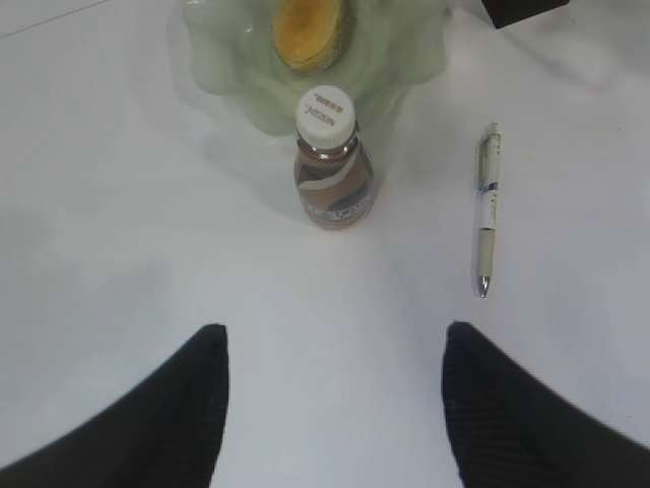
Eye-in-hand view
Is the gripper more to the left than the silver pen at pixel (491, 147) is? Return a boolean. true
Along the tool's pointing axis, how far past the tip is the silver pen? Still 31.6 centimeters.
